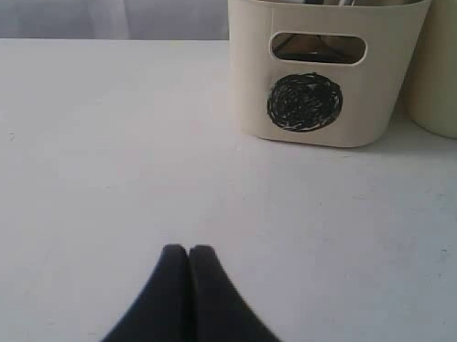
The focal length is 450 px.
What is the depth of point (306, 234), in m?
0.355
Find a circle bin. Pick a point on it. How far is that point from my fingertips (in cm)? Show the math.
Where the fingertips would meet: pixel (187, 277), depth ≈ 12.0 cm
Circle bin: pixel (331, 104), depth ≈ 41.3 cm
Ahead = object depth - fingertip depth = 41.3 - 12.0 = 29.3 cm
Right of the fingertips ≈ 13.5 cm
Down from the fingertips ≈ -8.0 cm
Total distance = sqrt(ahead^2 + right^2 + down^2) = sqrt(29.3^2 + 13.5^2 + (-8.0)^2) = 33.2 cm
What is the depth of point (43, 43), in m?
0.716
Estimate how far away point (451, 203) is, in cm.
38.0
